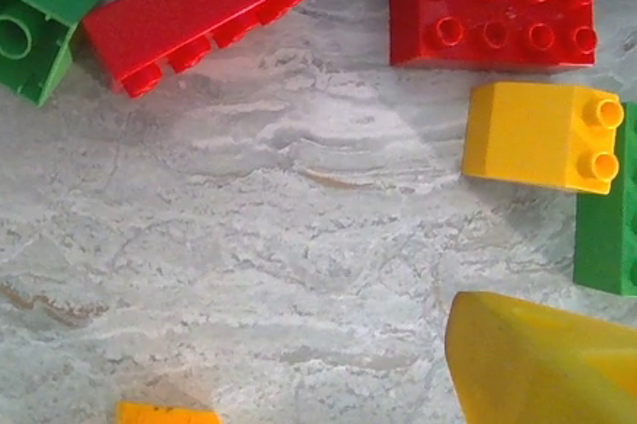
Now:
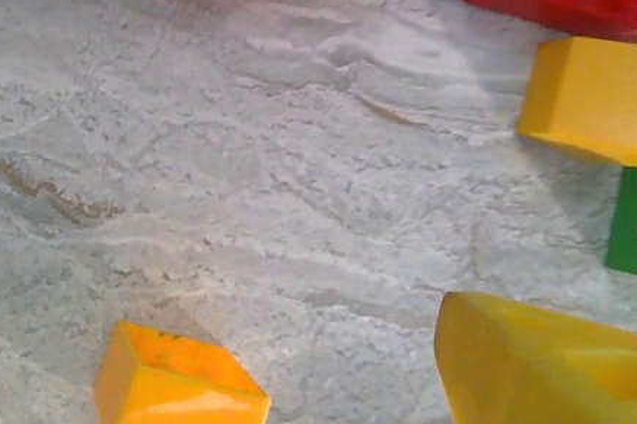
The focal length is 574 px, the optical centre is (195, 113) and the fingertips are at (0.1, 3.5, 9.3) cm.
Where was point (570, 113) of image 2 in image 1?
[501, 154]
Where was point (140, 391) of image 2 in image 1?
out of view
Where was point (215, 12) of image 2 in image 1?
[160, 125]
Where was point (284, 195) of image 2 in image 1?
[248, 271]
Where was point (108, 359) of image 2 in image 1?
out of view
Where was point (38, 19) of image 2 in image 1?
[11, 162]
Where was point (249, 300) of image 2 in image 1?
[230, 367]
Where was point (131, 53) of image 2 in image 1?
[93, 174]
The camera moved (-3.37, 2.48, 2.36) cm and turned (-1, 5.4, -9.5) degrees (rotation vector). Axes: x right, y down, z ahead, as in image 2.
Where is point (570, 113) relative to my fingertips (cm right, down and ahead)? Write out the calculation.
Same point in image 1: (501, 154)
Lens distortion: small
Corrected for the turn = (501, 154) rotated by (1, -5.4, 9.5) degrees = (425, 186)
Disparity in x = 425 − 570 = -145 px
Pixels from centre = 425 − 195 = 230 px
Depth = (focal length × move right − pixels from centre × move ahead) / disparity = (574 × (-3.37) − 230 × 2.36) / (-145) = (-1934.38 − 542.8) / (-145) = -2477.18 / (-145) = 17.1 cm
Right of the camera ≈ 11.4 cm
Down from the camera ≈ 0.0 cm
From the fingertips = (right, down, depth) − fingertips = (11.4, 0.0, 17.1) − (0.1, 3.5, 9.3) = (11.3, -3.5, 7.8) cm
Between the fingers? no
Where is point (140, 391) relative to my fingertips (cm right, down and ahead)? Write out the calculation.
Same point in image 1: out of view, so can't triangulate
Depth ≈ 11.7 cm
Right of the camera = (x − centre x) × depth / focal length = (140 − 195) × 11.7 / 574 = -1.1 cm
Down from the camera = (y − centre y) × depth / focal length = (391 − 113) × 11.7 / 574 = 5.7 cm
From the fingertips = (right, down, depth) − fingertips = (-1.1, 5.7, 11.7) − (0.1, 3.5, 9.3) = (-1.2, 2.2, 2.4) cm
Between the fingers? no
